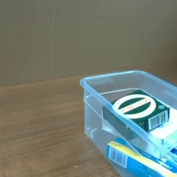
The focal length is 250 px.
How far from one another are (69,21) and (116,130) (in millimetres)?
369

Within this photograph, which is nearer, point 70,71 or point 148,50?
point 70,71

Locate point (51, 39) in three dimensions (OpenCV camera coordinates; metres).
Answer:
(-0.092, -0.118, 0.619)

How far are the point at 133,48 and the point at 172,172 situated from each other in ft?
1.593

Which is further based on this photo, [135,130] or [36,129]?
[36,129]

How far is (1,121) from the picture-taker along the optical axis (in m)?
0.467

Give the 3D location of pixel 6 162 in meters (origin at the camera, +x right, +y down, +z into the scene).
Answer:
(-0.124, 0.112, 0.363)

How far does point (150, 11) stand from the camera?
723mm

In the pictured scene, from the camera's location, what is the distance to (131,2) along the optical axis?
683 millimetres

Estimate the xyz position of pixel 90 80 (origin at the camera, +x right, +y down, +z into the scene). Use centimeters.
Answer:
(0.3, -1.3, 41.3)

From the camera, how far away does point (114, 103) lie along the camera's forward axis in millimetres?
357

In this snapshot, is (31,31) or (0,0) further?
(31,31)

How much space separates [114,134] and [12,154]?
162 millimetres

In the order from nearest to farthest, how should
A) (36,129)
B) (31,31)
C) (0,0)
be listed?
1. (36,129)
2. (0,0)
3. (31,31)

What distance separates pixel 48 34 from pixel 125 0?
223 millimetres

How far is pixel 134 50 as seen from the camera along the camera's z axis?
29.77 inches

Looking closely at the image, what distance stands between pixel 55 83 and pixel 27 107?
0.445ft

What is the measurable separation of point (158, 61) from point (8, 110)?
1.687ft

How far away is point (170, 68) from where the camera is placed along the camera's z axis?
2.560 ft

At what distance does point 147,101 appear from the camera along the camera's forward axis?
0.345m

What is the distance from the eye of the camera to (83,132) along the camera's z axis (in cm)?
44.8

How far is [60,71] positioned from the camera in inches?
26.23

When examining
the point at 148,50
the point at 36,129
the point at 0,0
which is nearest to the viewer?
the point at 36,129
